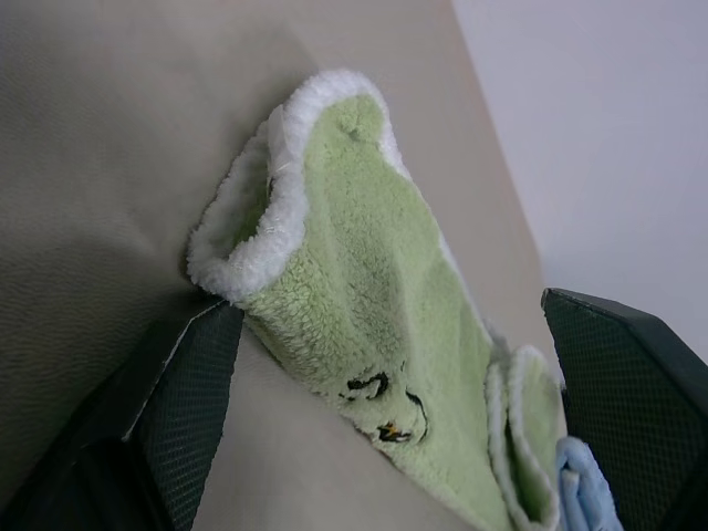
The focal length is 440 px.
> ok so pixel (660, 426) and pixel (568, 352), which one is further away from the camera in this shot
pixel (568, 352)
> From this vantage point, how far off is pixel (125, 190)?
0.082 m
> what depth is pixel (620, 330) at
0.074 m
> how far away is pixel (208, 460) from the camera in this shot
0.077 m
